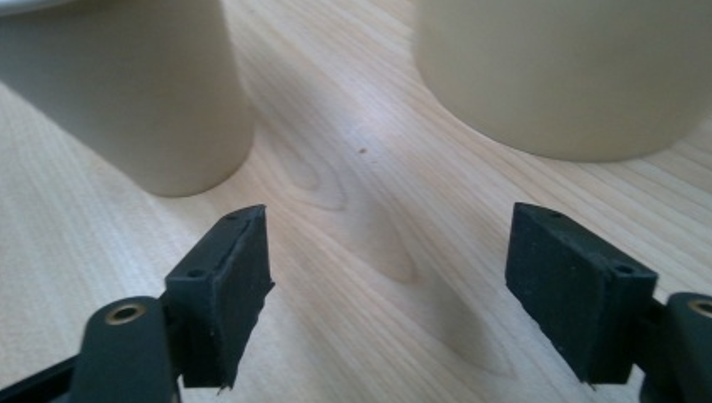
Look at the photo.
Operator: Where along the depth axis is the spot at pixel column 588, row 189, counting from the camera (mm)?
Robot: 139 millimetres
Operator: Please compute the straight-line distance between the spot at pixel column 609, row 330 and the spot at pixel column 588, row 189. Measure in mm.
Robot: 91 millimetres
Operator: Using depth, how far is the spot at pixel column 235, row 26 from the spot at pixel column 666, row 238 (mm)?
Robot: 212 millimetres
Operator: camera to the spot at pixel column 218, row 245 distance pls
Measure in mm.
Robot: 72 millimetres
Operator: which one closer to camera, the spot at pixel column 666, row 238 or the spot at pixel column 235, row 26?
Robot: The spot at pixel column 666, row 238
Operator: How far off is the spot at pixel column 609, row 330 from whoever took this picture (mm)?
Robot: 64 millimetres
